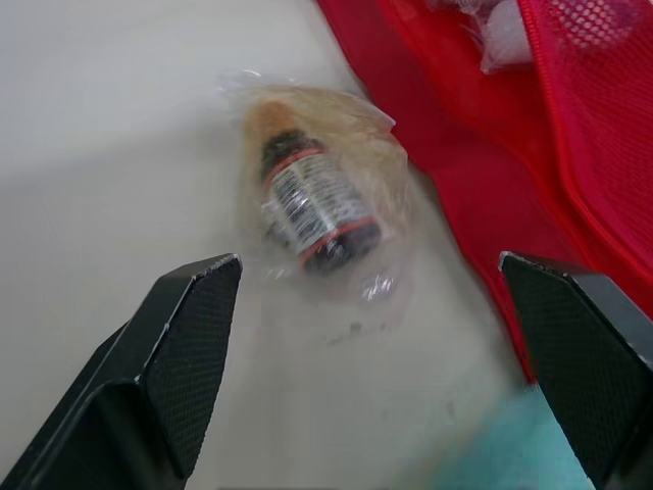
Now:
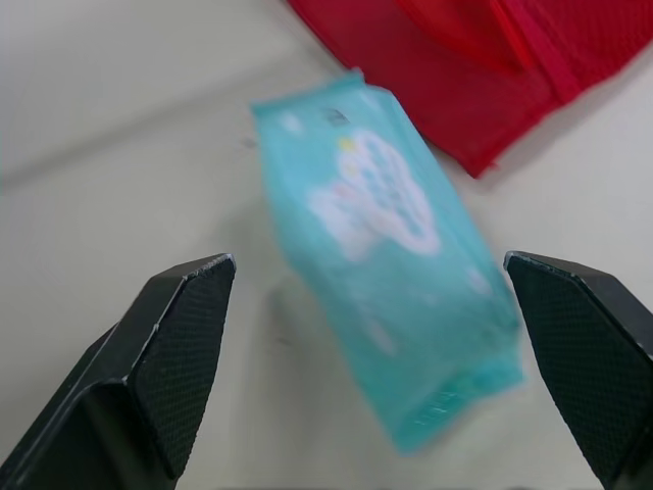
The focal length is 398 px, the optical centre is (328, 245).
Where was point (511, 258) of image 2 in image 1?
on the gripper
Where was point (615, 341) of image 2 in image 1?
on the gripper
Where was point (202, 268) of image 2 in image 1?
on the gripper
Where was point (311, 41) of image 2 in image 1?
[441, 238]
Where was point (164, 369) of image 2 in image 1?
on the gripper
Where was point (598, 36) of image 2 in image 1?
out of view
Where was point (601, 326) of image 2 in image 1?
on the gripper
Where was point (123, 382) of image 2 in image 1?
on the gripper
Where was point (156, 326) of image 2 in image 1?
on the gripper
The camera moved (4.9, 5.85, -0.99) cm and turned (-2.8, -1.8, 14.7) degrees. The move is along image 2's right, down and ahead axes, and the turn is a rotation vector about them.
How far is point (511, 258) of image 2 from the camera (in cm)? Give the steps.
In image 1: it moves with the camera, so can't triangulate
Estimated depth ~ 9.9 cm
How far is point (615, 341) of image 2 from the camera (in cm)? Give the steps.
In image 1: it moves with the camera, so can't triangulate
Estimated depth ~ 6.3 cm
